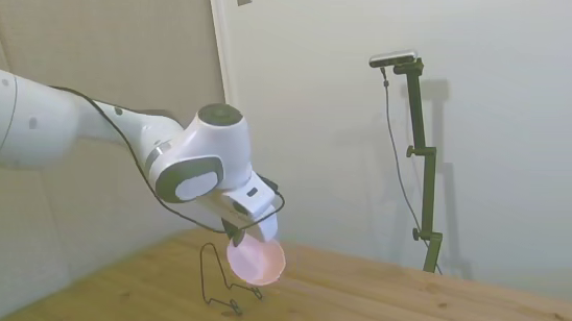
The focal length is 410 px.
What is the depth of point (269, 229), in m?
0.74
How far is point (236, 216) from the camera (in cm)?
76.6
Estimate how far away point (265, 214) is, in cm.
72.0
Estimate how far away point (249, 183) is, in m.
0.72
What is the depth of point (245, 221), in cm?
75.3
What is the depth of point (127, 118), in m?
0.65
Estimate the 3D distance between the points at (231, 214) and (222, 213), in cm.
2.7
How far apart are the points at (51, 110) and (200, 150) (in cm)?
21.6
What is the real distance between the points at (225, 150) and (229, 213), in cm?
17.8
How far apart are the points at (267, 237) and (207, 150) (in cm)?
21.0
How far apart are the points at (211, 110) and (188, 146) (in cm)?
6.7
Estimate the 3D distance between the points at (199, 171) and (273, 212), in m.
0.18
